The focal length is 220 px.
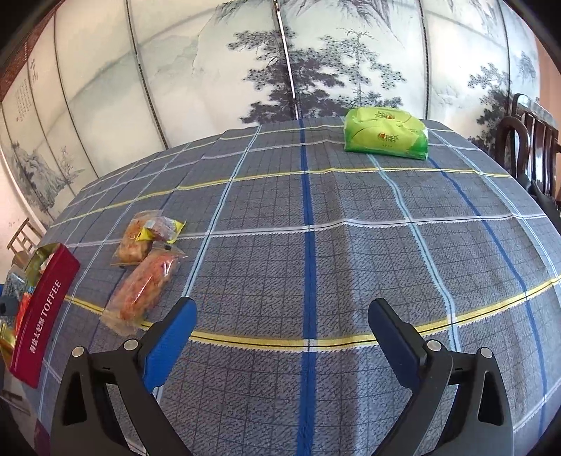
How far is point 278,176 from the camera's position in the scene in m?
0.282

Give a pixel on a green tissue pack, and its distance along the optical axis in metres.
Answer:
[386, 139], 0.265 metres

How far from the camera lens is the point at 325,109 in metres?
0.586

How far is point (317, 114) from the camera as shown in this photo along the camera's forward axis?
0.596 m

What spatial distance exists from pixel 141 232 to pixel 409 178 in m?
0.336

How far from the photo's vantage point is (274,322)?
141mm

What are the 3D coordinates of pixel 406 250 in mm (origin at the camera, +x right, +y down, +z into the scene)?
(107, 11, 162)

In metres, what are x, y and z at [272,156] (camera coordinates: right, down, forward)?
(-0.015, -0.132, 0.335)

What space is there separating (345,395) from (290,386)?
0.109ft

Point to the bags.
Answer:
(146, 284)

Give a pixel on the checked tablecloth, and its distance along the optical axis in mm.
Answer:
[351,246], 176 mm

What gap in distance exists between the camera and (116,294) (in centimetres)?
15.0

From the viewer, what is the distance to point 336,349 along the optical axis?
120 millimetres

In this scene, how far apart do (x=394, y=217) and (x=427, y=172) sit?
0.422 feet

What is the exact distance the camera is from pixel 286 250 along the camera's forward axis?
0.187 metres

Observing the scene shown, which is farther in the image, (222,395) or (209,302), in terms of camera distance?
(209,302)

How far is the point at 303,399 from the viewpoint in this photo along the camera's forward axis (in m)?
0.100

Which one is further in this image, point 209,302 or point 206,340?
point 209,302

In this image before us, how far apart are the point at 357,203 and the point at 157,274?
0.677 feet

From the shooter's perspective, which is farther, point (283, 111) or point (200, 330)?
point (283, 111)

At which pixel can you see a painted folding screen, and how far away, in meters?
[281,63], 0.480 meters
